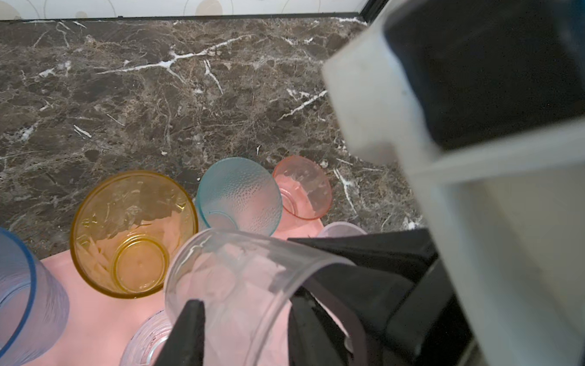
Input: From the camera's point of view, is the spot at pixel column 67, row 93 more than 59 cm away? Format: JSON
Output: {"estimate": false}
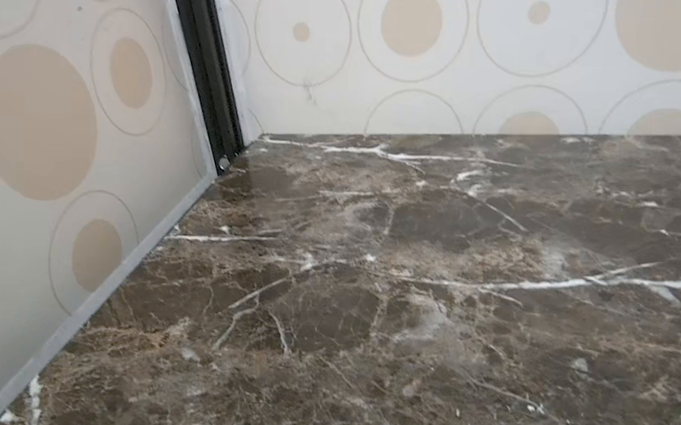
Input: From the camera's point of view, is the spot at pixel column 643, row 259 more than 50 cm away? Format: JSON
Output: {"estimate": false}
